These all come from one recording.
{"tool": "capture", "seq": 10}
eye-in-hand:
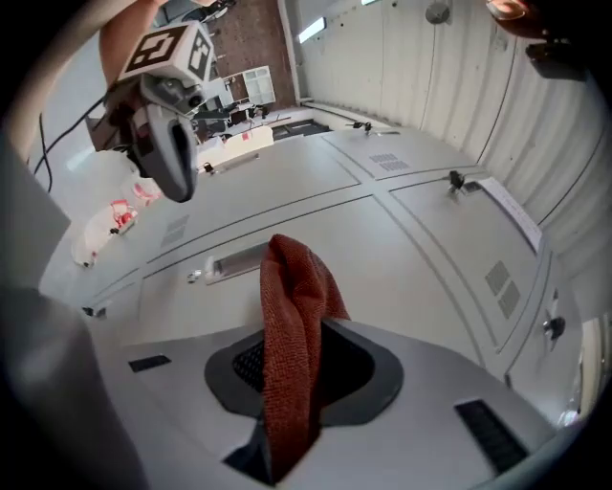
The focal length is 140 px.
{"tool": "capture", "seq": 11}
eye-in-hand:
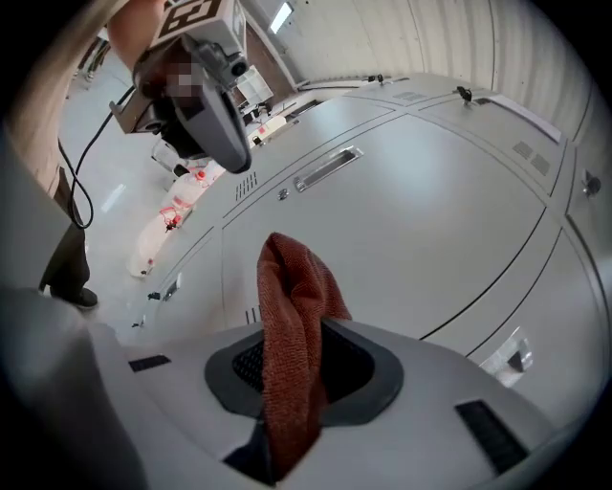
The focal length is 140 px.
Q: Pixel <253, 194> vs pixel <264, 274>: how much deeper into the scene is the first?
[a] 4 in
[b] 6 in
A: [b] 6 in
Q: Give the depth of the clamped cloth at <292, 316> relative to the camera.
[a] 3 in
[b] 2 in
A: [a] 3 in
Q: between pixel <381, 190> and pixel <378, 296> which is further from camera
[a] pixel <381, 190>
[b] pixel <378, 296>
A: [a] pixel <381, 190>
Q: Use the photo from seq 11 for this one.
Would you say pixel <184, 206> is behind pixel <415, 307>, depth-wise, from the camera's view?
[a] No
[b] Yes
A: [b] Yes
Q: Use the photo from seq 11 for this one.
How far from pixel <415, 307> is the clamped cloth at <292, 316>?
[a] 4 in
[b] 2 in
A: [a] 4 in
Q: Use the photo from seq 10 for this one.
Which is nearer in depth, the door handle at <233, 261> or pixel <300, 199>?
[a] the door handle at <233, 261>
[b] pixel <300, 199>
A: [a] the door handle at <233, 261>
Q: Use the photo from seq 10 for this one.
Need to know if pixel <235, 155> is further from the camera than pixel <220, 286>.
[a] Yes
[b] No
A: [a] Yes
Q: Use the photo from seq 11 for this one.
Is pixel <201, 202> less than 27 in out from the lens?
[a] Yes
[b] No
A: [a] Yes
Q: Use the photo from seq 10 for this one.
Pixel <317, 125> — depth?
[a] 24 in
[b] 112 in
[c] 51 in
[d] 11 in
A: [b] 112 in
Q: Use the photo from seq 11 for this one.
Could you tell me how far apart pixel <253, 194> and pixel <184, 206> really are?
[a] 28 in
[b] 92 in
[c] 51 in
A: [c] 51 in
